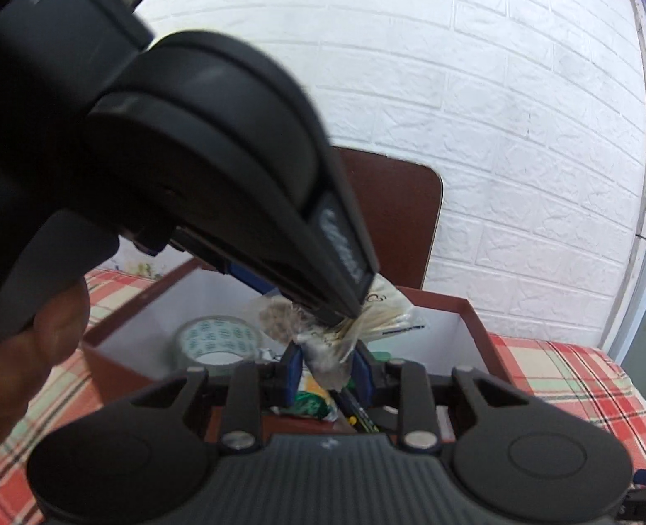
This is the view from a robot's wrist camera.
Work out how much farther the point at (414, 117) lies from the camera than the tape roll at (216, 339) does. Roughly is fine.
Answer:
~0.09 meters
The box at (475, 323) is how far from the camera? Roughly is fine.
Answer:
~0.25 meters
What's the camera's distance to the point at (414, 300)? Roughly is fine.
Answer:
~0.29 meters
